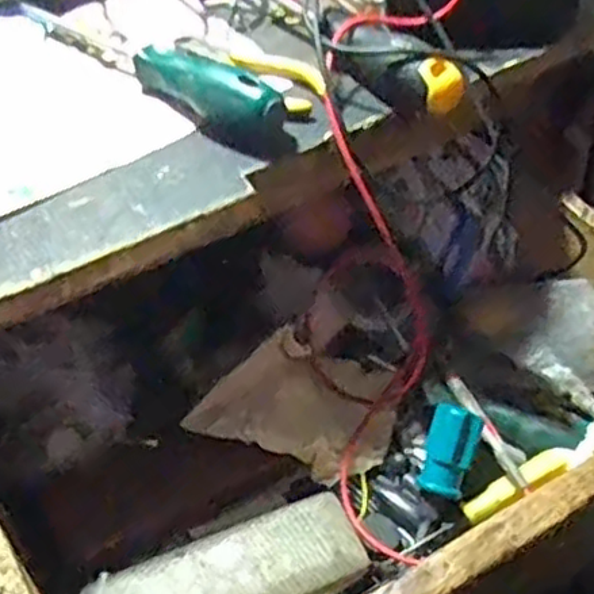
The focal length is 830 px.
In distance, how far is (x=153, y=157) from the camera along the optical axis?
428mm

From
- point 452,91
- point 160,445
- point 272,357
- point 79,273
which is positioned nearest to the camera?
point 79,273

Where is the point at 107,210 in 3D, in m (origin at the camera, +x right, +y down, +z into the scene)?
(-0.090, -0.040, 0.400)

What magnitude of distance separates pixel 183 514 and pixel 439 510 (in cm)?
14.6

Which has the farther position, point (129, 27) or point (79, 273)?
point (129, 27)

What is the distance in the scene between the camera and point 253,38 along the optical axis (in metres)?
0.509

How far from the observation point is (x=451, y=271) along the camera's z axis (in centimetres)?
57.7

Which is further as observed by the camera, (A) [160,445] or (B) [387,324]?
(B) [387,324]

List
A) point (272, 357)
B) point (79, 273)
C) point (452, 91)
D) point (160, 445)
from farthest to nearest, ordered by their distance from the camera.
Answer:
point (272, 357)
point (160, 445)
point (452, 91)
point (79, 273)

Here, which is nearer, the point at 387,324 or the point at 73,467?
the point at 73,467

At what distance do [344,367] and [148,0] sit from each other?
0.836 ft

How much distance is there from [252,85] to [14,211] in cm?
13.0

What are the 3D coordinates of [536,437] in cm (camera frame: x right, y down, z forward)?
(14.5, 8.5, 49.6)

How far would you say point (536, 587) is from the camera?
89.8cm

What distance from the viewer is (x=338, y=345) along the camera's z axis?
54.4cm

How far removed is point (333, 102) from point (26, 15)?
0.208m

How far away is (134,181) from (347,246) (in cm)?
17.4

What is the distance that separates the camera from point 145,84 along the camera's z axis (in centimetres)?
46.1

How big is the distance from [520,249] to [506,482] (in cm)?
16.8

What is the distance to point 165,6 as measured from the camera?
20.35 inches

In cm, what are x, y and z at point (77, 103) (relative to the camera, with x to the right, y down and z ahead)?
(-11.9, -10.4, 46.2)

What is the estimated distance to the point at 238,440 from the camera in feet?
1.562

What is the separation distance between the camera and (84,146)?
435 millimetres
